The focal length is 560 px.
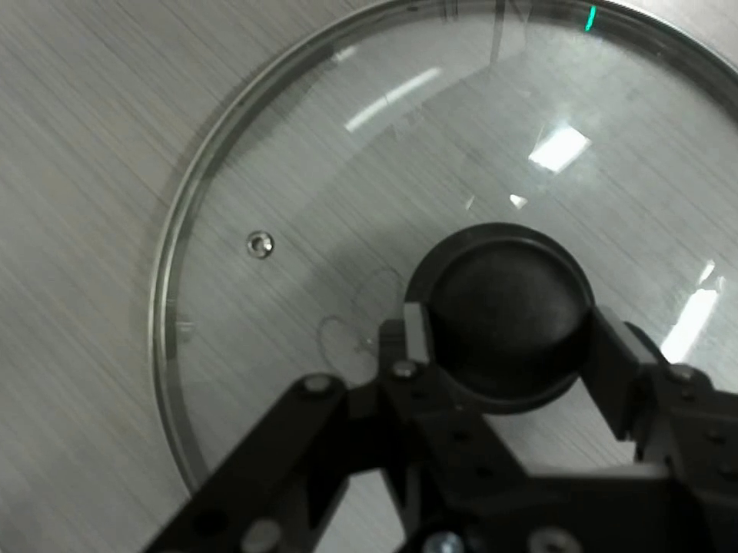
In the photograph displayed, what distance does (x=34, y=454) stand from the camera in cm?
22.9

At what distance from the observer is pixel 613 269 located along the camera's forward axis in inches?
7.93

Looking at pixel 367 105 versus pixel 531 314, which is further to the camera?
pixel 367 105

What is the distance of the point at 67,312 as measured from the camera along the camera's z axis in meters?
0.23

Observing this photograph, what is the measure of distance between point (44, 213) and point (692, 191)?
25.1cm

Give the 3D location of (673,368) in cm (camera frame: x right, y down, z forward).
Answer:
(6.9, 2.1, 12.5)

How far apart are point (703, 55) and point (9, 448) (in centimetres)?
30.3

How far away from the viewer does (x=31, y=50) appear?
242mm

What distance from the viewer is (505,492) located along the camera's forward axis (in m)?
0.08

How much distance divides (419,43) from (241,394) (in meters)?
0.15

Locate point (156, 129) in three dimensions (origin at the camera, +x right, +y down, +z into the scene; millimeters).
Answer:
(-85, -59, 232)

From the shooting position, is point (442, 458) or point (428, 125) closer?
point (442, 458)

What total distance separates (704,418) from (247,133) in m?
0.18

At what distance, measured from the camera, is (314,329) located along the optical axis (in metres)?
0.22

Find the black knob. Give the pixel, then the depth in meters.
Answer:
[510,299], 0.156 meters

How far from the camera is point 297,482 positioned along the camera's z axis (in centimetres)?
9.5

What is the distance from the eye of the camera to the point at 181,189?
0.22 meters

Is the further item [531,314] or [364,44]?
[364,44]
